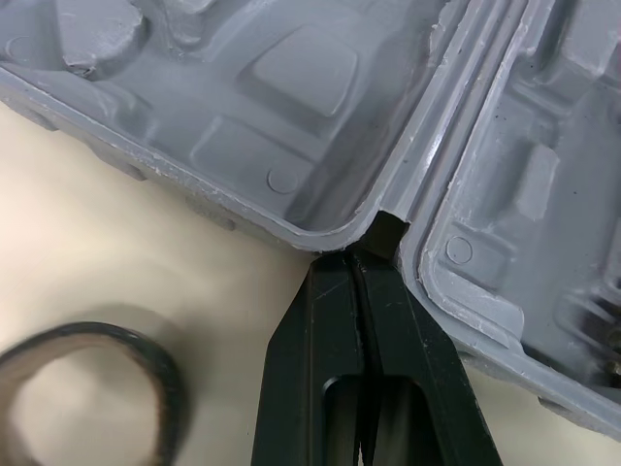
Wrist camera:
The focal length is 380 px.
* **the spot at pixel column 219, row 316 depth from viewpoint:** 9 centimetres
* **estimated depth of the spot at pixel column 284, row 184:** 10 centimetres
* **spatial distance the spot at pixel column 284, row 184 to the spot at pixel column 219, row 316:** 4 centimetres
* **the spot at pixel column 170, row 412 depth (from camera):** 8 centimetres
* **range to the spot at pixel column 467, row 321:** 8 centimetres
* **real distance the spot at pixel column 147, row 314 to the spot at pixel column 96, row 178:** 4 centimetres
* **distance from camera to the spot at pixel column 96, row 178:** 10 centimetres
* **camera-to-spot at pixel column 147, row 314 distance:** 9 centimetres
